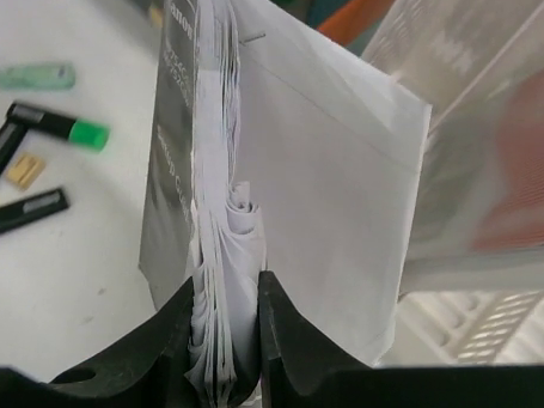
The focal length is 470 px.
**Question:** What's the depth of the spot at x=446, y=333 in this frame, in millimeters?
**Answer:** Along the camera's viewing axis, the spot at x=446, y=333 is 444 millimeters out.

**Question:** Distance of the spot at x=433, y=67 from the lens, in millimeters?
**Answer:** The distance between the lens and the spot at x=433, y=67 is 510 millimeters.

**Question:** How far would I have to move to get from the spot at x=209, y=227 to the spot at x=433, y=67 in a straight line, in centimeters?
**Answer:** From the spot at x=209, y=227 to the spot at x=433, y=67 it is 45.3 centimeters.

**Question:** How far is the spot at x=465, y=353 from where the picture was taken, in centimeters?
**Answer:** The distance from the camera to the spot at x=465, y=353 is 43.6 centimeters.

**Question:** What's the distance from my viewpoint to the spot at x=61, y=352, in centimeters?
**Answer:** The spot at x=61, y=352 sits 40.2 centimeters from the camera.

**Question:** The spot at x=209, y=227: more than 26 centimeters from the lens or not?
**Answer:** no

